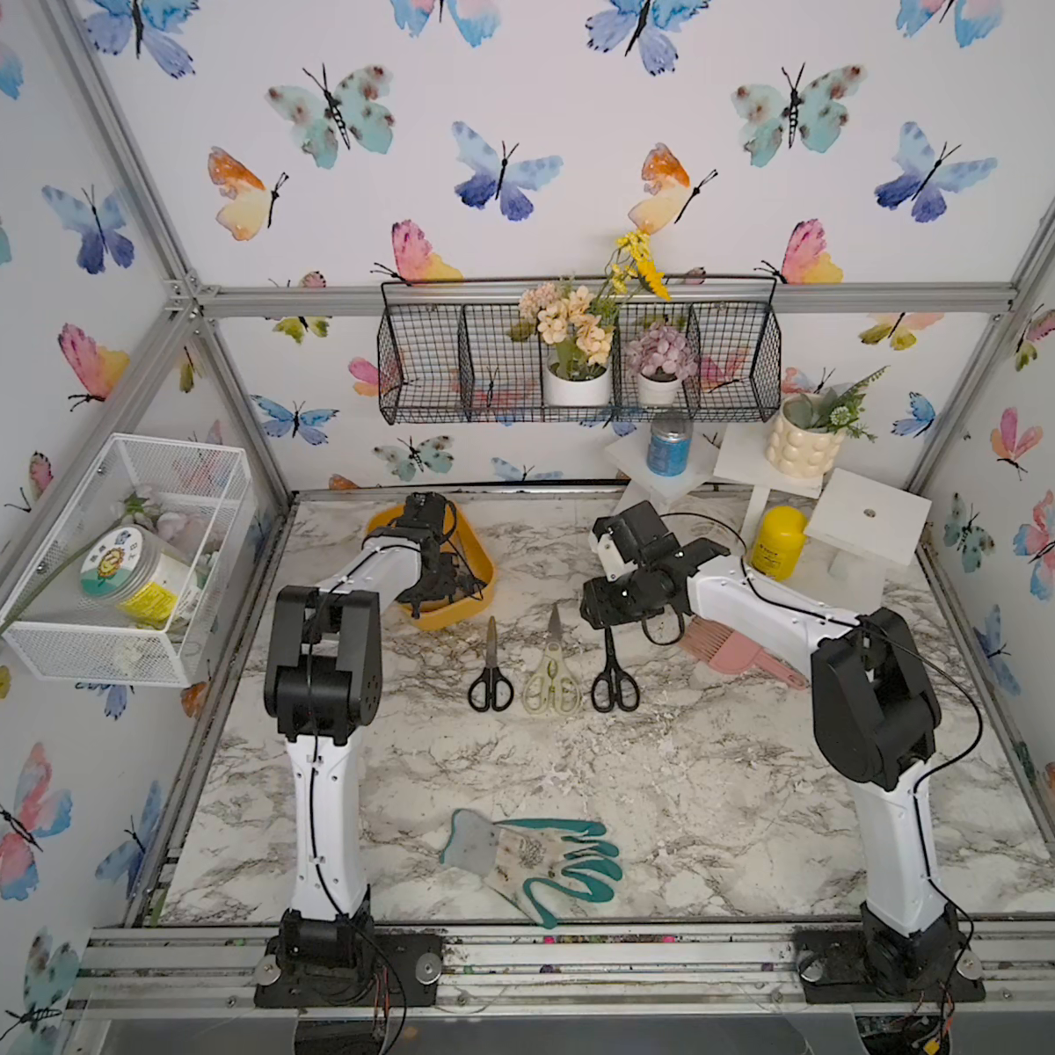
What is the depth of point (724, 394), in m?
1.131
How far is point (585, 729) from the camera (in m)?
0.947
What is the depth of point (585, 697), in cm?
97.2
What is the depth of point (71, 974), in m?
0.748
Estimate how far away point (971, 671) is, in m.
1.012
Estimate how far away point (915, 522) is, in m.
0.986
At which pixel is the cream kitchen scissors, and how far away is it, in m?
(553, 683), 0.983 m
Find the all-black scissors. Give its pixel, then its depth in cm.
(611, 688), 98.3 cm
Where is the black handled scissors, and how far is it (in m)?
(493, 687), 0.983 m
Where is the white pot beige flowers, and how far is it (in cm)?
(578, 325), 82.1 cm
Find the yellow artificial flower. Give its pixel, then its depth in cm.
(639, 245), 83.3 cm
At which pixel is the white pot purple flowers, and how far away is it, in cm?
(662, 358), 89.9 cm
